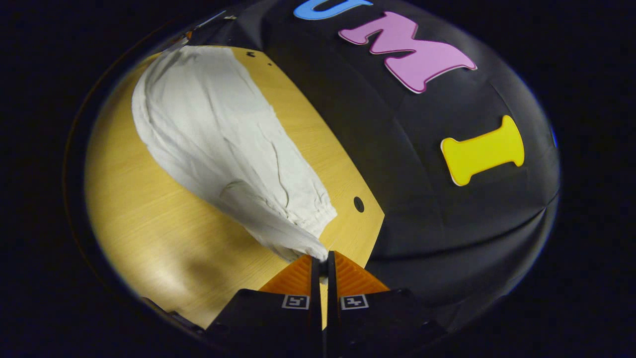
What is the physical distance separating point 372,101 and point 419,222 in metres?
0.539

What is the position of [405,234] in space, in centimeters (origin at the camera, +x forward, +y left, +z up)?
(56.2, -36.1, -24.3)

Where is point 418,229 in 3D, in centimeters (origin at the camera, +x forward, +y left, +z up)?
(53.7, -40.7, -21.9)

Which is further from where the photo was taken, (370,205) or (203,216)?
(370,205)

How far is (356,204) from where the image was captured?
46.3 centimetres

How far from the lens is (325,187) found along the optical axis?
1.269ft

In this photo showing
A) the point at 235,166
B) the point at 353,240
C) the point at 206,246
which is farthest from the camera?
the point at 353,240

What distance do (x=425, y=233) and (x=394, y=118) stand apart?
0.513 metres

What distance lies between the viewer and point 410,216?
1.805 ft

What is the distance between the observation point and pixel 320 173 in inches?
15.69

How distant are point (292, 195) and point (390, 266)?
0.532 meters

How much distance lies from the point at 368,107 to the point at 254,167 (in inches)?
16.49

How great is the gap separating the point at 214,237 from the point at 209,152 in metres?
0.140

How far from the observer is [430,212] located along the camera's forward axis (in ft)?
1.608

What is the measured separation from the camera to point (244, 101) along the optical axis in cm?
30.3

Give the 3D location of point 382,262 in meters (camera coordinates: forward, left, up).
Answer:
(0.539, -0.261, -0.368)

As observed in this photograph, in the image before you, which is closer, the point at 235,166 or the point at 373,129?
the point at 235,166

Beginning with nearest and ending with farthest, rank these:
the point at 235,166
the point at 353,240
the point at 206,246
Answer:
the point at 206,246 < the point at 235,166 < the point at 353,240

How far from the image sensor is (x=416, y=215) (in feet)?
1.746

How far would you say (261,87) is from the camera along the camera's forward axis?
384 mm

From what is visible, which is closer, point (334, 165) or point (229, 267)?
point (229, 267)

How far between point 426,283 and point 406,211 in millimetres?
356

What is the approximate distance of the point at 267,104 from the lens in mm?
356
